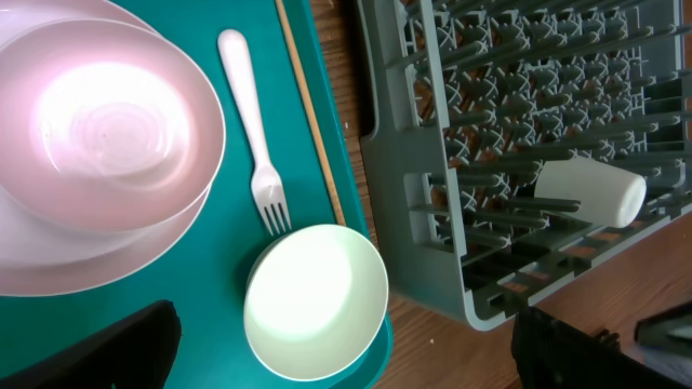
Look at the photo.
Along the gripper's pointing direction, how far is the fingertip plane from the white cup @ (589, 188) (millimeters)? 256 millimeters
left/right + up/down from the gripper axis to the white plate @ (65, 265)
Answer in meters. 0.184 meters to the left; 0.069 meters down
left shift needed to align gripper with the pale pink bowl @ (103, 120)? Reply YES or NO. YES
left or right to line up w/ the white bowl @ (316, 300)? left
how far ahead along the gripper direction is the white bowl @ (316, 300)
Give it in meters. 0.167 meters
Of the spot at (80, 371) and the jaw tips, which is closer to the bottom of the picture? the spot at (80, 371)
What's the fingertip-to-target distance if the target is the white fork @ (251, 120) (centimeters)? 21.2 centimeters
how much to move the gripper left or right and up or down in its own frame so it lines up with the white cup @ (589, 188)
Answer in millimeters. 250 millimeters to the right; 79 millimeters down
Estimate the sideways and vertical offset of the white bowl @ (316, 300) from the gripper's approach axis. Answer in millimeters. 27 millimeters to the left; 148 millimeters down
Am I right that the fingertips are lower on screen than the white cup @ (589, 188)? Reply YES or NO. YES
